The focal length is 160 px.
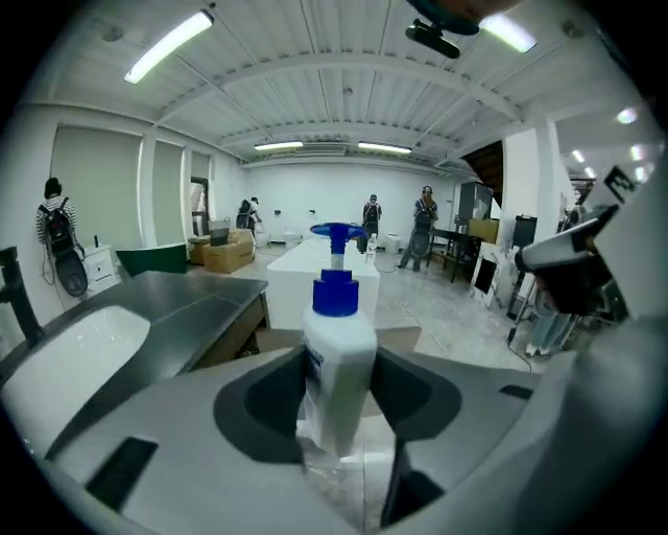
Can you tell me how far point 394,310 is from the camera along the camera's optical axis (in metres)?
1.628

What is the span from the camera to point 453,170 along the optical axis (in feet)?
10.784

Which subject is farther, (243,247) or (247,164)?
(247,164)

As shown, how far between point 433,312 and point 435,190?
13.823ft

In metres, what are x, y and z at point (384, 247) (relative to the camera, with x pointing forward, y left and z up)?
(4.573, -1.493, 0.607)

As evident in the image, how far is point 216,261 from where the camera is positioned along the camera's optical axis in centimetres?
229.8

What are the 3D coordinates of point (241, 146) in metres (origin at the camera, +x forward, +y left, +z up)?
(3.269, 2.522, 3.267)

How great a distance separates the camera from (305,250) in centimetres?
153.1

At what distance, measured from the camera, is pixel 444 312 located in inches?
60.58

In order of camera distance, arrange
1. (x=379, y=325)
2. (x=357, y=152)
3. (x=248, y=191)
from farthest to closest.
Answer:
1. (x=248, y=191)
2. (x=357, y=152)
3. (x=379, y=325)

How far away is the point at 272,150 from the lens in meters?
3.803

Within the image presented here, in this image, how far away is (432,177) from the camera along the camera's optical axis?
389.3cm

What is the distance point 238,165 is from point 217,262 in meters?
3.534

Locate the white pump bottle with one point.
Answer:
(337, 359)

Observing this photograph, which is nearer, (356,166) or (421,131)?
(421,131)

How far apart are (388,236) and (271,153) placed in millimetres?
4265

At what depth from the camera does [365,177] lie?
4.128 meters

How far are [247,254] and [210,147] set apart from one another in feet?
9.905
